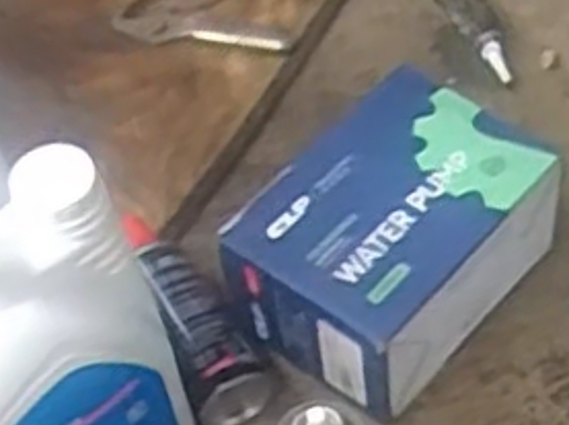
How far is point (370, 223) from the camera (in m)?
0.866
